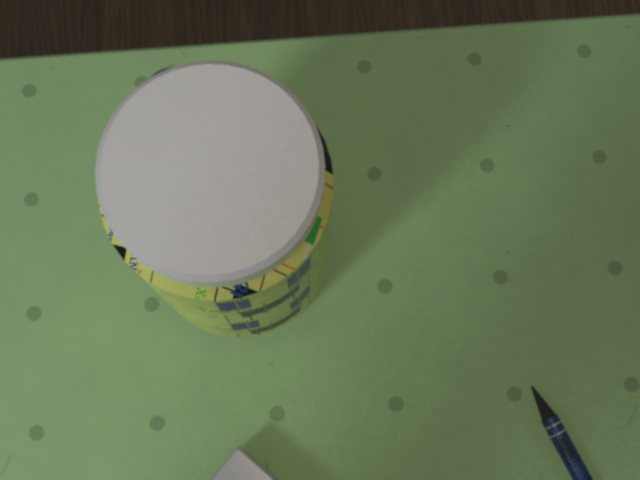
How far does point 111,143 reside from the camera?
0.991ft

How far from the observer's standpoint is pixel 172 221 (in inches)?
11.71

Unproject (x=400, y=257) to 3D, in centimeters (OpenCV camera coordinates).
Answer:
(3.7, 0.8, 44.3)

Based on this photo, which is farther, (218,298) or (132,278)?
(132,278)

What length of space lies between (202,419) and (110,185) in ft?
0.527

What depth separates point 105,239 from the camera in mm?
443

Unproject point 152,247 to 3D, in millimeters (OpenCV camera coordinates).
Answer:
(-51, 2, 296)

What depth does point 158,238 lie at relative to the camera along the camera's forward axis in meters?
0.296

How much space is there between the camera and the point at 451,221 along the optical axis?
17.59 inches

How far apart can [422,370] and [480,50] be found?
155 mm

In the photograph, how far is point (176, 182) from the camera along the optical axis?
300 mm

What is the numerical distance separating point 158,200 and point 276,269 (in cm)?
4.4

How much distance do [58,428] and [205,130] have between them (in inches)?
7.37

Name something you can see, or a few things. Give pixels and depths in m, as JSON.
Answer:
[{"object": "jar", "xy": [218, 195], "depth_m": 0.299}]

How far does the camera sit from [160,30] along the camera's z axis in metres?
1.378

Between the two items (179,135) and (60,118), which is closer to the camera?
(179,135)

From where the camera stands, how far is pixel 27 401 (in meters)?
0.428

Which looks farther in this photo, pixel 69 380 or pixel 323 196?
pixel 69 380
